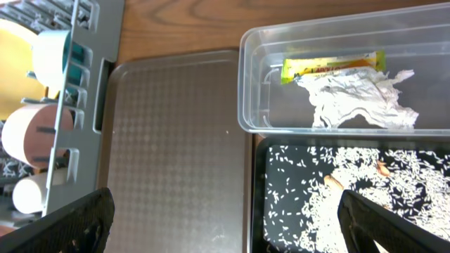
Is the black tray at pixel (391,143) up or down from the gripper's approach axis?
down
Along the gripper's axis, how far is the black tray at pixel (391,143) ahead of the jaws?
19.8 cm
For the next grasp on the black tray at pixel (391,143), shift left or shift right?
right
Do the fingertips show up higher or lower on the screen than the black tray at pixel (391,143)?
lower
